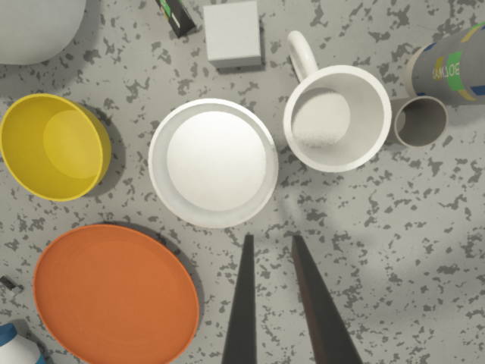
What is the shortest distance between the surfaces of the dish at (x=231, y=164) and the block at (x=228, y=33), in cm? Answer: 3.0 centimetres.
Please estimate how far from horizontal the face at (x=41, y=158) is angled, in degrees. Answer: 62°.
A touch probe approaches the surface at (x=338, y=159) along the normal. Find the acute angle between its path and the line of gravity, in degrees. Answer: 87°.
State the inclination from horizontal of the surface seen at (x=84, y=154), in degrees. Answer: 0°.
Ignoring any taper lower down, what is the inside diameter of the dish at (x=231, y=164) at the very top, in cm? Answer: 12.5 centimetres.
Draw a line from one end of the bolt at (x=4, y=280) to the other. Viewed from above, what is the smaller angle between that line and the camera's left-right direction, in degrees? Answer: 47°.
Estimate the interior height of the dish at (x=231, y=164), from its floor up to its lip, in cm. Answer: 2.2 centimetres.
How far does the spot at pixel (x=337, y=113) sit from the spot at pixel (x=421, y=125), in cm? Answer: 7.3 centimetres.
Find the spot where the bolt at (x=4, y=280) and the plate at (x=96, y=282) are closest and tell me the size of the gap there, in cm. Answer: 3.7 centimetres.
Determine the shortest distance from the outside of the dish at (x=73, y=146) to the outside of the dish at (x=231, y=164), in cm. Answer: 3.9 centimetres.
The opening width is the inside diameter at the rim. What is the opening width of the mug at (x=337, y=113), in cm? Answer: 6.9 centimetres.
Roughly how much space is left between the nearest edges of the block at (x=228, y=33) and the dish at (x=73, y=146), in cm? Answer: 12.3 centimetres.
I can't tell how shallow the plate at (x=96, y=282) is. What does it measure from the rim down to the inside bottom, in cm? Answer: 2.2 centimetres.
